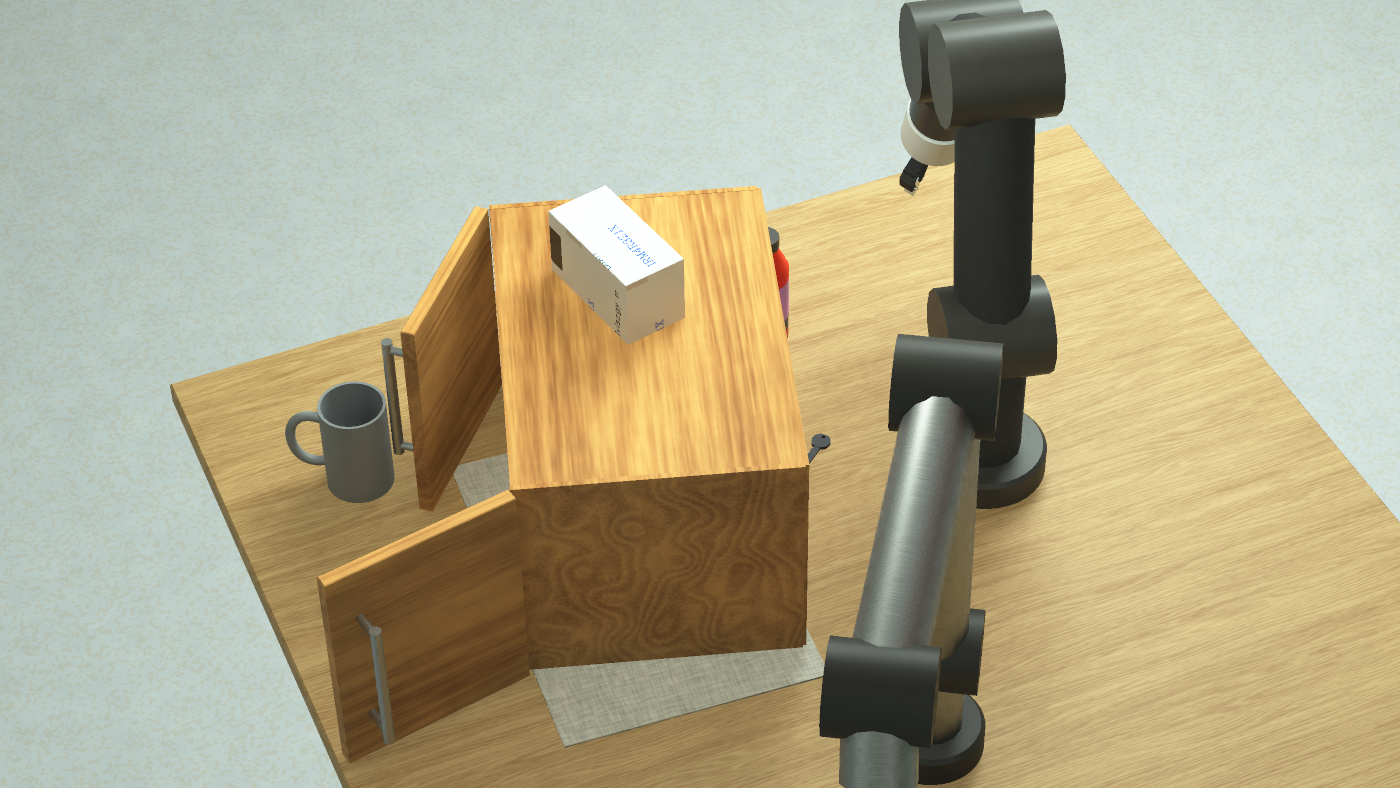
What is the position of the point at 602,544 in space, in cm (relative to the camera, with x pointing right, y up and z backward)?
(-8.8, -13.6, -276.3)

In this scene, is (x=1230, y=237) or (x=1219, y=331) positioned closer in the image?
(x=1219, y=331)

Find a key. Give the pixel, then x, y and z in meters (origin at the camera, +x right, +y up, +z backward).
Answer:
(818, 445), at (0.120, -0.052, -3.081)

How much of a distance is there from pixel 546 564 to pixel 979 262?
0.493 meters

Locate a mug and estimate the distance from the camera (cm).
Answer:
[350,441], 297.6 cm

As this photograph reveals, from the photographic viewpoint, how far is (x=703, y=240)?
2945 millimetres

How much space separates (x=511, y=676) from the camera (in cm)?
284.7

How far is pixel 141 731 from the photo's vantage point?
389.4 centimetres

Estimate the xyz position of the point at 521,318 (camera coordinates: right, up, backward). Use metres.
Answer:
(-0.168, 0.071, -2.868)

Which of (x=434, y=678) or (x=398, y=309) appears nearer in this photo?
(x=434, y=678)

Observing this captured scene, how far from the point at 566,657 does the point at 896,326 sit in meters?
0.577

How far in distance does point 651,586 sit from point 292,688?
1.249 meters

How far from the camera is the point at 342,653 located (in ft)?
8.824

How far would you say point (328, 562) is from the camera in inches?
117.22

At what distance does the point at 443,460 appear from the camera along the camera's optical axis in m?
3.016

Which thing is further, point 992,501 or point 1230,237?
point 1230,237

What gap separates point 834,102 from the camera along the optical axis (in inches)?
189.27

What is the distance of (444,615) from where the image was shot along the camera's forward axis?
2.738 m

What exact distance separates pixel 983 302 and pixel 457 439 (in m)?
0.553
